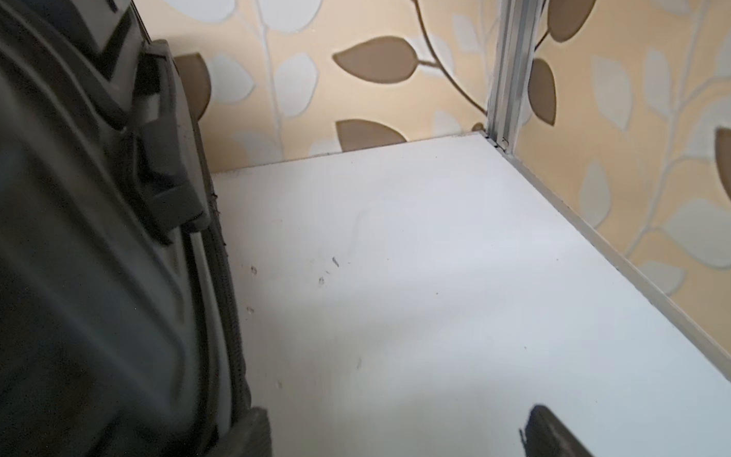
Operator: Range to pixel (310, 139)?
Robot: 492 mm
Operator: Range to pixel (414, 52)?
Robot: 452 mm
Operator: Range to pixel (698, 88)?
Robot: 259 mm
